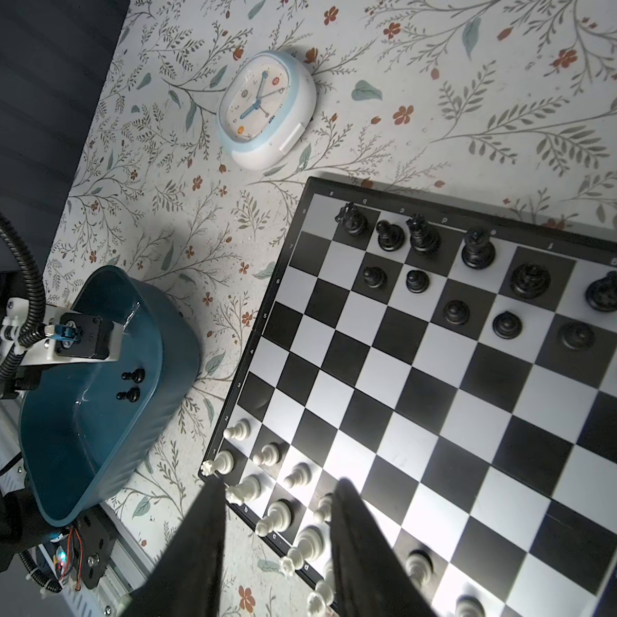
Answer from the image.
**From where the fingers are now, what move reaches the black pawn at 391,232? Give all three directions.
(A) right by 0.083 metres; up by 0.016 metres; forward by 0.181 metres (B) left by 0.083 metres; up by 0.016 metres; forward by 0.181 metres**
A

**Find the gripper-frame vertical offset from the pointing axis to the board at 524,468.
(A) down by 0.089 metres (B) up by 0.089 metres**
A

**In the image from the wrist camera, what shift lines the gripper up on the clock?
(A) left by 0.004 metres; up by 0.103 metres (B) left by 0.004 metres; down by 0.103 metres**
A

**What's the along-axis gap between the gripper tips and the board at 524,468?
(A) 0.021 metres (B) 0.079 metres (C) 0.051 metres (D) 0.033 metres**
B

